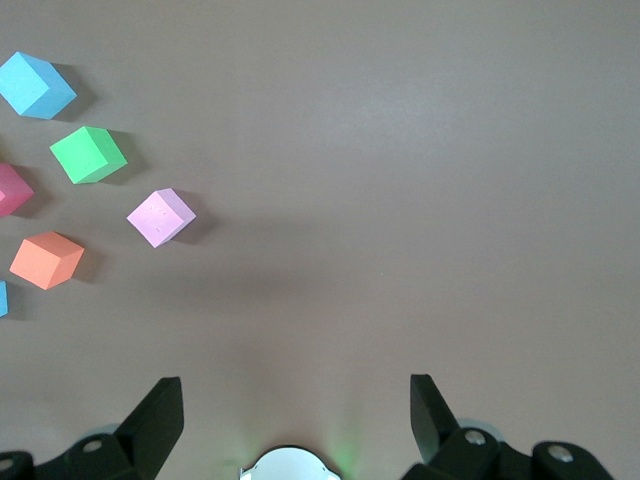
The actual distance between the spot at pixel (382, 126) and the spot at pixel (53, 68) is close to 50.2 centimeters.
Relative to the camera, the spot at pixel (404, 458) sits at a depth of 71.8 centimeters.
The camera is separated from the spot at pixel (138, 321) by 66.5 centimeters.
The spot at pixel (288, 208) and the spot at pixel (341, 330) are 22.8 centimeters apart.
